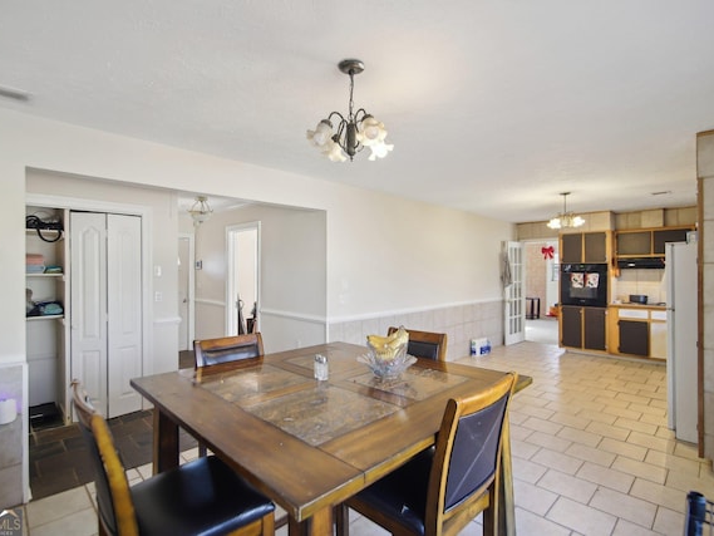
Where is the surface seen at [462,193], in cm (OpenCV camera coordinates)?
(131, -92, 484)

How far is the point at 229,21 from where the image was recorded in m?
1.48

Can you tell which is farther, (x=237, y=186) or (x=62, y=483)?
(x=237, y=186)

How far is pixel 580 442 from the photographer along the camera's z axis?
127 inches

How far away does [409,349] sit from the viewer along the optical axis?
2.68 meters

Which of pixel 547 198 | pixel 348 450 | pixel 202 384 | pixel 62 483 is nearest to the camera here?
pixel 348 450

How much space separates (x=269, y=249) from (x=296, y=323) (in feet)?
3.53

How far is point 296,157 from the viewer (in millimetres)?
3250

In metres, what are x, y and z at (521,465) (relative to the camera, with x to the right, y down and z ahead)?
(1.19, 1.43, 2.84)

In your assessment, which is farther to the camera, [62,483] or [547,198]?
[547,198]

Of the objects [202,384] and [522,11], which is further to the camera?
[202,384]

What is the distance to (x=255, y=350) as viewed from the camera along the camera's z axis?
8.21ft

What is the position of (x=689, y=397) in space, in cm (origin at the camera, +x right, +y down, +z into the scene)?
(276, 108, 330)

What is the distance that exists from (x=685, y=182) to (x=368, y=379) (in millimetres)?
4439

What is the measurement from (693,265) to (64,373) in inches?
216

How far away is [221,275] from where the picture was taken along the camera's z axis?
5.85 meters

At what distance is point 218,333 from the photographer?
580 cm

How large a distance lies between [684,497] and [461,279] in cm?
400

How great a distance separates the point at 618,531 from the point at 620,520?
0.40 ft

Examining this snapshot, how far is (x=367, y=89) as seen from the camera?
6.77 ft

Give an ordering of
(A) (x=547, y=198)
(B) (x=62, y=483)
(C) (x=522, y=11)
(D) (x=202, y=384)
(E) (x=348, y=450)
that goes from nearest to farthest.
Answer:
1. (E) (x=348, y=450)
2. (C) (x=522, y=11)
3. (D) (x=202, y=384)
4. (B) (x=62, y=483)
5. (A) (x=547, y=198)

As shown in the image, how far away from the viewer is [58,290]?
3653 millimetres

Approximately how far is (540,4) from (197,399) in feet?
6.81
